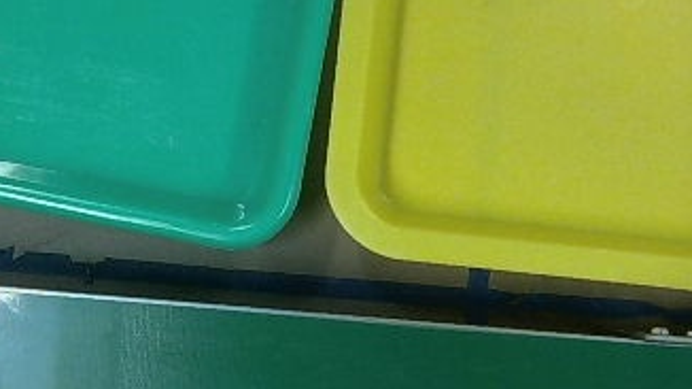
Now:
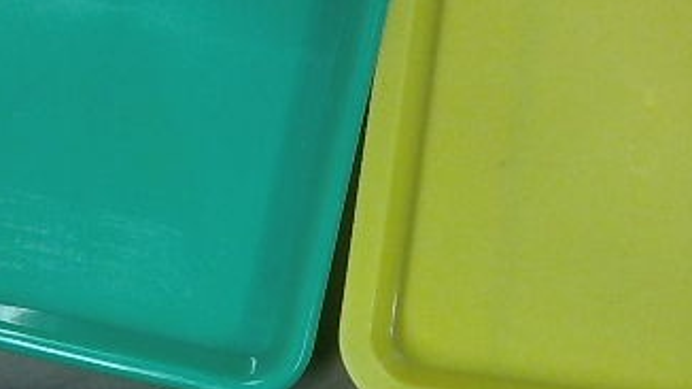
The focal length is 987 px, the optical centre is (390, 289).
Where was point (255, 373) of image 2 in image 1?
[243, 218]
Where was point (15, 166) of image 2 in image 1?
out of view
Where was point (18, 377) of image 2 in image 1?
[3, 232]
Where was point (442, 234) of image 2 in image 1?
[427, 76]
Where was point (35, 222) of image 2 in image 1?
[11, 73]
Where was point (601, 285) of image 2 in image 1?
[589, 125]
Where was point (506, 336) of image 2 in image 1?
[494, 179]
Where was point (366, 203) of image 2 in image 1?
[349, 42]
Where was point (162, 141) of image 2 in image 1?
out of view
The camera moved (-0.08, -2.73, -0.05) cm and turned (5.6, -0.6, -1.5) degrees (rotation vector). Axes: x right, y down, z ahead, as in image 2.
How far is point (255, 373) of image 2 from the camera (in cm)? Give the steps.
Match in image 1: (243, 218)
Lens distortion: small
Corrected for the turn = (243, 218) rotated by (-5.6, 0.6, 1.5) degrees = (255, 311)
Parallax in y = 311 - 373 = -62 px
Pixels from centre = 311 - 289 = 22 px
Depth = (focal length × move down - pixels from centre × move ahead) / parallax = (987 × (-2.73) - 22 × (-0.05)) / (-62) = (-2694.51 - (-1.1)) / (-62) = -2693.41 / (-62) = 43.4 cm
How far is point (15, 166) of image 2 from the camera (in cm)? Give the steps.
Match in image 1: out of view, so can't triangulate
Estimated depth ≈ 46.0 cm
